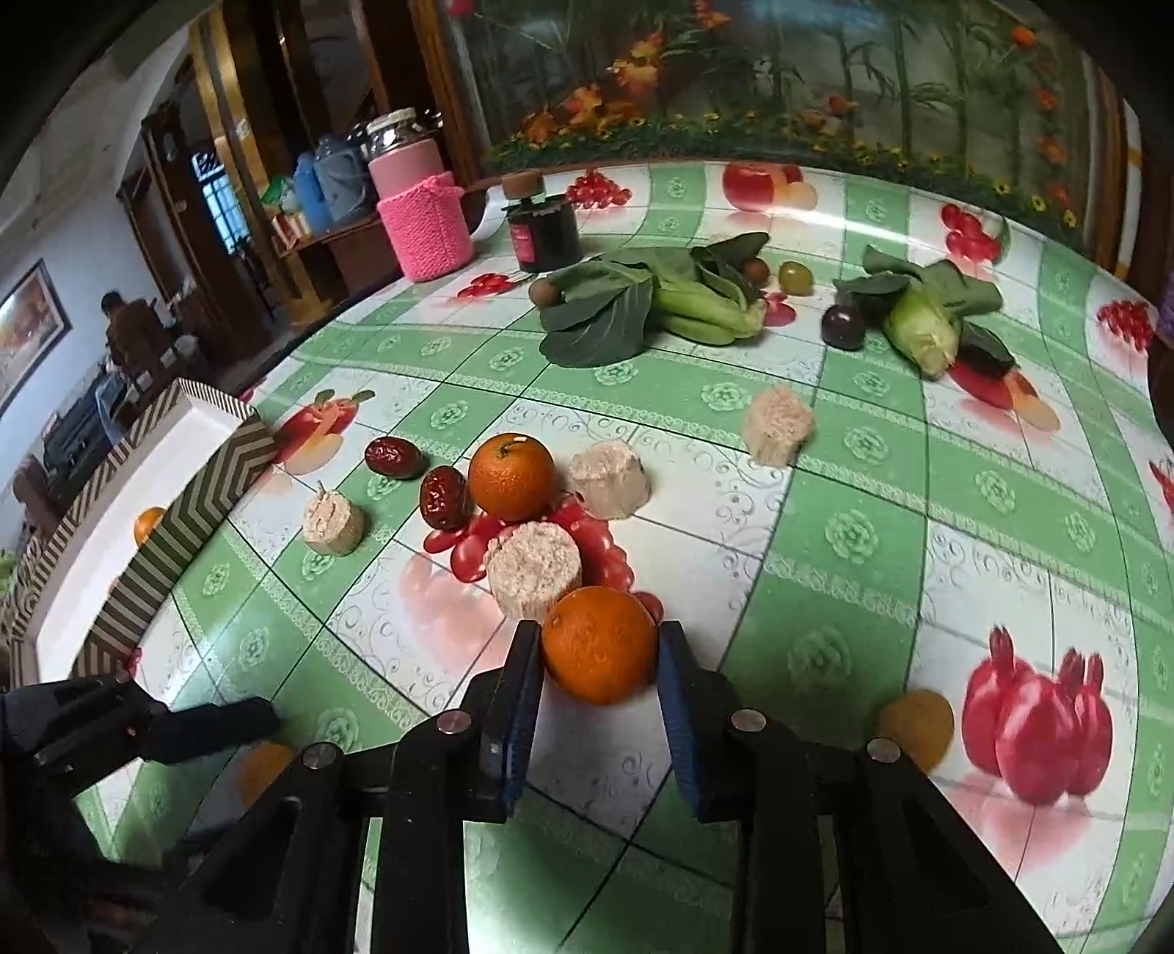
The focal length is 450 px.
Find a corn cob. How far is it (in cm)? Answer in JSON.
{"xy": [778, 427], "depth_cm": 15.5}
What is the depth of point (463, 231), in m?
0.37
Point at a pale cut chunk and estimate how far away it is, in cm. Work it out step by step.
Location: (534, 566)
Edges: (492, 593), (578, 550)
Span in pixels = sqrt((578 - 492)^2 + (593 - 550)^2) = 96 px
Physical span ≈ 2.8 cm
Depth = focal length * physical span / span in pixels = 450 * 2.8 / 96 = 13.1 cm
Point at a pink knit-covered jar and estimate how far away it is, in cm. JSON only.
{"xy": [426, 213], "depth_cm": 33.1}
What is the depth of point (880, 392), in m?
0.18
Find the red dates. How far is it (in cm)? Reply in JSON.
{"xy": [445, 497], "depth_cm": 16.5}
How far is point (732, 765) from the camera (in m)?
0.07
